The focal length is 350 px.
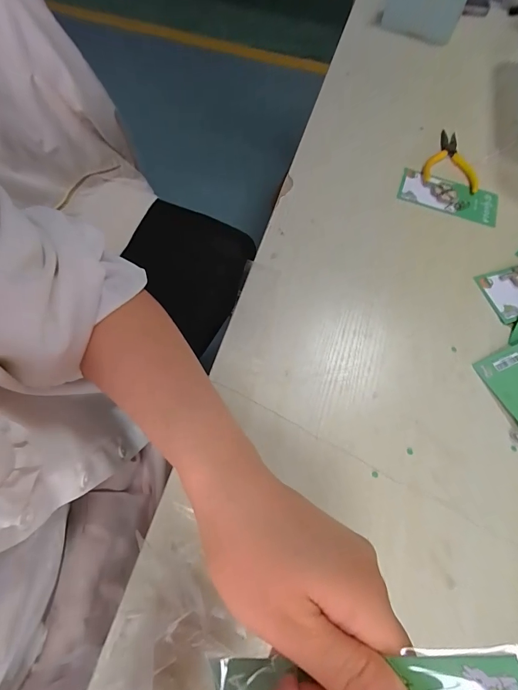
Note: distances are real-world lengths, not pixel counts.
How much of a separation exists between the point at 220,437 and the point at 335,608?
89mm

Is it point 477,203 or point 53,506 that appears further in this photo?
point 477,203

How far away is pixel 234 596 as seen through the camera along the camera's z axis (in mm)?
132

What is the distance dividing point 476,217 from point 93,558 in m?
0.583

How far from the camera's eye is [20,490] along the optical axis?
0.195 meters

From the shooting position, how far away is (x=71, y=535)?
0.316 metres

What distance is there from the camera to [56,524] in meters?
0.259

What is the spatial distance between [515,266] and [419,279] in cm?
12.0

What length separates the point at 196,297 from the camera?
0.791 m

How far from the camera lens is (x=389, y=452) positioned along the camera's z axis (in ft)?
1.038

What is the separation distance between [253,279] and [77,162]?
0.540 metres

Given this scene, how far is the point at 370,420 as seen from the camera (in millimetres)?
330

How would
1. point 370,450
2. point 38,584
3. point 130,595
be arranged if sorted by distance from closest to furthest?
point 38,584
point 130,595
point 370,450

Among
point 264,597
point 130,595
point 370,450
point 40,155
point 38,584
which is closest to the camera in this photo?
point 264,597

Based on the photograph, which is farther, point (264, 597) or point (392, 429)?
point (392, 429)

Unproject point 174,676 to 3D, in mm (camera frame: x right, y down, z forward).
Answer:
(-59, 229, 240)

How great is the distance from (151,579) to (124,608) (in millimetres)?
25

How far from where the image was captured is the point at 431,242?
432mm

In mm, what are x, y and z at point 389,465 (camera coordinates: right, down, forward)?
(116, 108, 311)

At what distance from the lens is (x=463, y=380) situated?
1.160 feet

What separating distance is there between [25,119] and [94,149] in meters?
0.138

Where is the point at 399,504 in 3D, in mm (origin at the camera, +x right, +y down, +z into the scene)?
(120, 136, 296)
